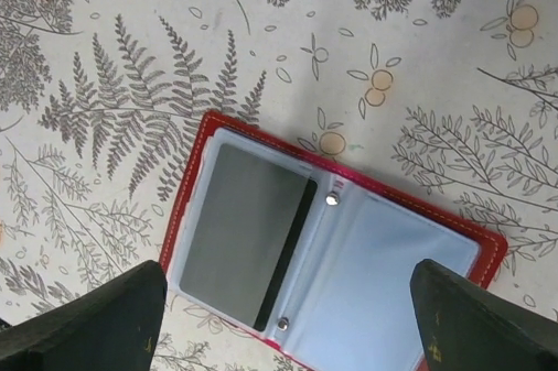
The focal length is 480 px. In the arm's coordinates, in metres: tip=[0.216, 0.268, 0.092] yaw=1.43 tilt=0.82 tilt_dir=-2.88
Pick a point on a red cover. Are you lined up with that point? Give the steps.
Red cover: at (215, 121)
Spot straight below the gripper: (356, 229)
Offset right in the picture: about -0.076 m
Offset up in the picture: about 0.051 m
Picture right, in the arm's axes = (cos(yaw), sin(yaw)) = (cos(1.43), sin(1.43)) = (0.140, 0.990)
Picture up, in the arm's axes = (-sin(yaw), cos(yaw)) = (-0.990, 0.140)
Move = offset right * picture right + offset up * picture up = -0.076 * (0.140, 0.990) + 0.051 * (-0.990, 0.140) = (-0.061, -0.068) m
Target = tip + move = (0.216, 0.268) + (-0.061, -0.068) = (0.155, 0.200) m
Length of the move = sqrt((-0.061)^2 + (-0.068)^2) = 0.091 m
Lined up (within 0.02 m)? 0.091 >= 0.02, so no
